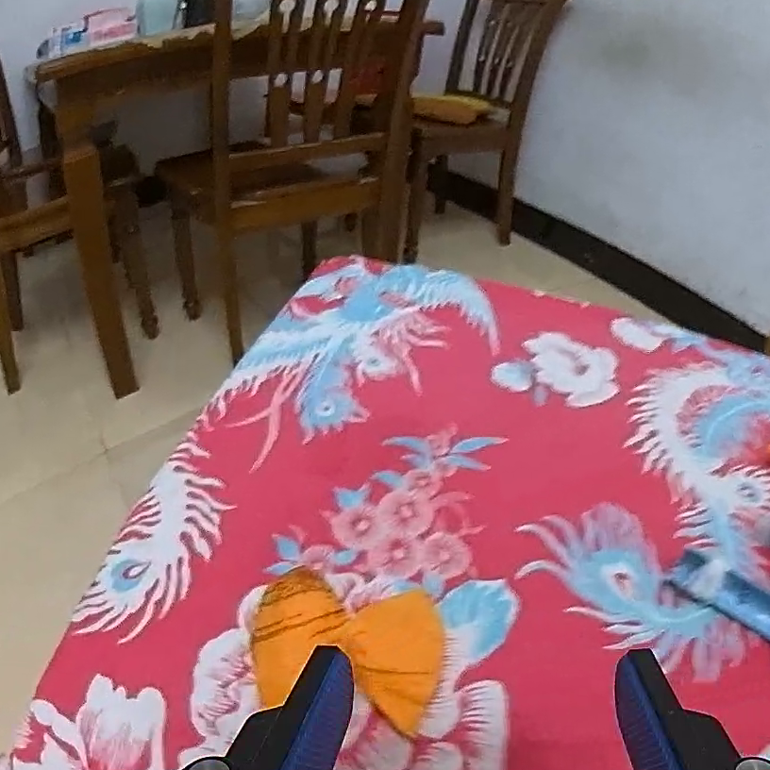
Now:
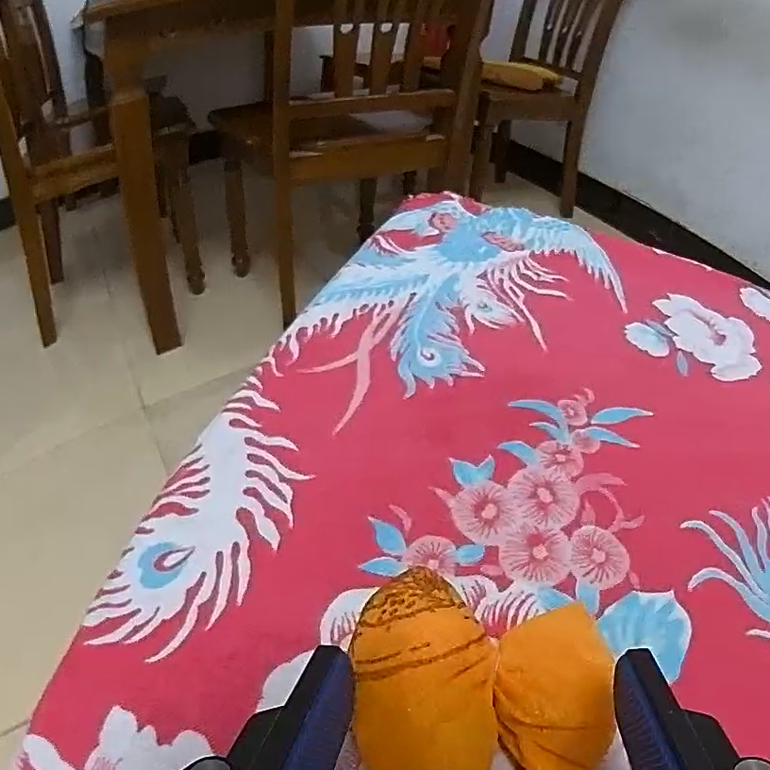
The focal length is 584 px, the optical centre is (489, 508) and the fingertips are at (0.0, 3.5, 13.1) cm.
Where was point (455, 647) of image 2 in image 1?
[318, 616]
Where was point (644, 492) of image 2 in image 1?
[490, 504]
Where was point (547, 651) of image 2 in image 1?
[388, 621]
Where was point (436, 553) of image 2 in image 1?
[320, 557]
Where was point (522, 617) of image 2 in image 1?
[379, 600]
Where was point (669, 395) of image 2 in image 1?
[524, 424]
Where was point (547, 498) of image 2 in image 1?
[408, 514]
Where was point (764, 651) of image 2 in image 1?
[581, 624]
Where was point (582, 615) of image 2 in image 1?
[425, 597]
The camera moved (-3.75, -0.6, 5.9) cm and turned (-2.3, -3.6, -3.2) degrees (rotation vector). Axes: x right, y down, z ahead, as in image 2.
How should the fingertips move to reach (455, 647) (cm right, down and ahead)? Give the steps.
Same point in image 1: (318, 616)
Lens distortion: too large to triangulate
Depth by eye: about 12.4 cm
Right of the camera = (x - centre x) * depth / focal length = (455 - 489) * 12.4 / 584 = -0.7 cm
Down from the camera = (y - centre y) * depth / focal length = (647 - 508) * 12.4 / 584 = 3.0 cm
Offset = (right, down, depth) - fingertips = (-0.7, 3.0, 12.4) - (0.0, 3.5, 13.1) = (-0.7, -0.5, -0.7) cm
Between the fingers? yes
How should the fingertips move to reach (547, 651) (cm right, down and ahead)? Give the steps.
Same point in image 1: (388, 621)
Lens distortion: small
Without the rotation = (388, 621) rotated by (2.3, 3.6, 3.2) degrees = (421, 591)
Shift in x = 421 - 547 = -126 px
Pixels from centre = 421 - 489 = -68 px
Depth = (focal length * move right - pixels from centre * move ahead) / shift = (584 * (-3.75) - (-68) * 5.9) / (-126) = (-2190 - (-401.2)) / (-126) = -1788.8 / (-126) = 14.2 cm
Right of the camera: about 1.5 cm
Down from the camera: about 3.6 cm
Offset = (right, down, depth) - fingertips = (1.5, 3.6, 14.2) - (0.0, 3.5, 13.1) = (1.5, 0.1, 1.1) cm
Between the fingers? maybe
